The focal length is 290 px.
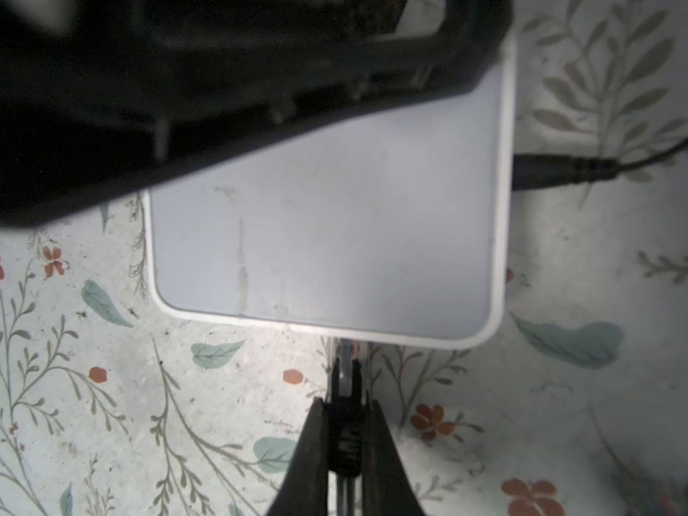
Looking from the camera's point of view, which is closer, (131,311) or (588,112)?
(588,112)

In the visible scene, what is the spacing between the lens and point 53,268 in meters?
0.138

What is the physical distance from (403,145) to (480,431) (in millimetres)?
85

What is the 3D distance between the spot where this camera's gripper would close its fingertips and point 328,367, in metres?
0.016

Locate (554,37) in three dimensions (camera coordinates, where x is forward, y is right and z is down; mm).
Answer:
(75, 56, -55)

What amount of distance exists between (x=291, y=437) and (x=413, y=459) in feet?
0.149

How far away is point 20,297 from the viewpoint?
0.147 meters

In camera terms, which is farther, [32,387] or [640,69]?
[32,387]

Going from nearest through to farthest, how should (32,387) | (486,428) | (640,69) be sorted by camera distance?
(640,69) → (486,428) → (32,387)

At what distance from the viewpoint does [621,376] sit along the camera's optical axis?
8.0 centimetres

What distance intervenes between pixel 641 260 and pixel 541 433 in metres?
0.054

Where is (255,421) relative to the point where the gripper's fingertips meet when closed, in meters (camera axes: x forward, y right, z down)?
(0.020, -0.035, 0.012)

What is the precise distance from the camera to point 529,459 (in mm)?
89

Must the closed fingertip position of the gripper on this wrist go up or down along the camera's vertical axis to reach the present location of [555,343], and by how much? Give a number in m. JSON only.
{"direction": "up", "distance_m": 0.025}

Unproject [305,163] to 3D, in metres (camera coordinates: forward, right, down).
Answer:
(0.076, -0.010, -0.023)

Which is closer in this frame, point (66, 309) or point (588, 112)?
point (588, 112)

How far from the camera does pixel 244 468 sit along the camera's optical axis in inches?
4.71

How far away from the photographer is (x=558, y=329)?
83 millimetres

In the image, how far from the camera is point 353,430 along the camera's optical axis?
0.081 m

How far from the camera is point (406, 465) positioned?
10.0 centimetres

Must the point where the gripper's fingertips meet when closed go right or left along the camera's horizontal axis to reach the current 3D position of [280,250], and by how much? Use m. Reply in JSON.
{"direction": "left", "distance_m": 0.017}

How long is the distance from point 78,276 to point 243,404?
9.6 centimetres

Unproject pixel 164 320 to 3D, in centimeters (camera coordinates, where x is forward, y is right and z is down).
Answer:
(12.2, -7.5, 2.4)

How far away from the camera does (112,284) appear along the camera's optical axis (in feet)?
0.421

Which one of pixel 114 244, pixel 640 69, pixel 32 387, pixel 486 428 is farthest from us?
pixel 32 387

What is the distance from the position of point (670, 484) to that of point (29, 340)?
0.259 metres

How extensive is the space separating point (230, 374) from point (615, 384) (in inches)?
4.98
